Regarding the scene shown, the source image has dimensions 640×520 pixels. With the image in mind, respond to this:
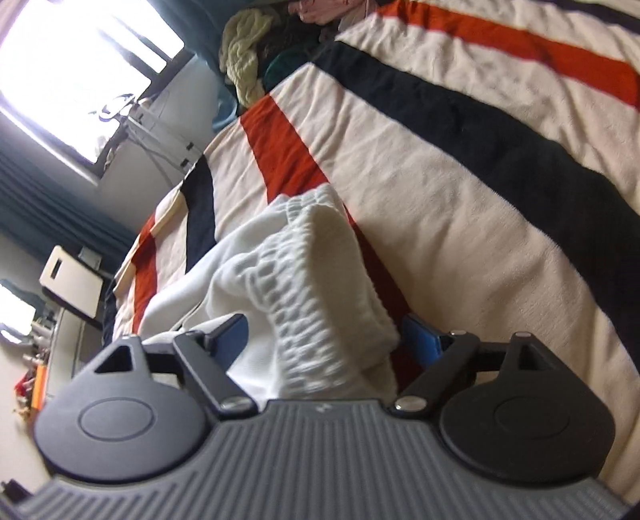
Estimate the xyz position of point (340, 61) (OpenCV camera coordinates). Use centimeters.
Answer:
(2.9, -37.0, 49.9)

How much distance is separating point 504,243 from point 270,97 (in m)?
0.588

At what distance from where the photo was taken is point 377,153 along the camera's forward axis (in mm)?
330

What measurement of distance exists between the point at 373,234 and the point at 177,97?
1.701m

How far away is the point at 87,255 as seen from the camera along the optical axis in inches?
61.73

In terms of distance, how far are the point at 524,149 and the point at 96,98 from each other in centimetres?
220.0

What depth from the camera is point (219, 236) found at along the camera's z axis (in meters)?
0.471

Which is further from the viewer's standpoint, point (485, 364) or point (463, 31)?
point (463, 31)

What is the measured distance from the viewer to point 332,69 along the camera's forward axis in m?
0.497

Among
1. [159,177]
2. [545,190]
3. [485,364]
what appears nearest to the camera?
[485,364]

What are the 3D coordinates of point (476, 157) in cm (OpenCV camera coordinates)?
(14.1, -8.6, 24.2)

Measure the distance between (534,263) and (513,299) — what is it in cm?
3.0

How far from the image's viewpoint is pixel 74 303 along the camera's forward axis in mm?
1091

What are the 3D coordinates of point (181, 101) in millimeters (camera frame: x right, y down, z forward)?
(-843, -869, 1436)

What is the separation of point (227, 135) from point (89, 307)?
1.281 meters

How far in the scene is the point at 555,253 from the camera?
0.531ft

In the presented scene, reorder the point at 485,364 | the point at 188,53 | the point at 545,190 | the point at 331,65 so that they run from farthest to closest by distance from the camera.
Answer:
1. the point at 188,53
2. the point at 331,65
3. the point at 545,190
4. the point at 485,364

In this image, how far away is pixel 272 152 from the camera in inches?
19.45

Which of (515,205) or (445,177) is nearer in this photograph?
(515,205)

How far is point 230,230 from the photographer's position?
45.8 centimetres

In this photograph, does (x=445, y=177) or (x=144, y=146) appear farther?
(x=144, y=146)

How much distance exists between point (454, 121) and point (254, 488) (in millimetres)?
340

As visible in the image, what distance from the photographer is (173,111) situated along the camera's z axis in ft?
4.762
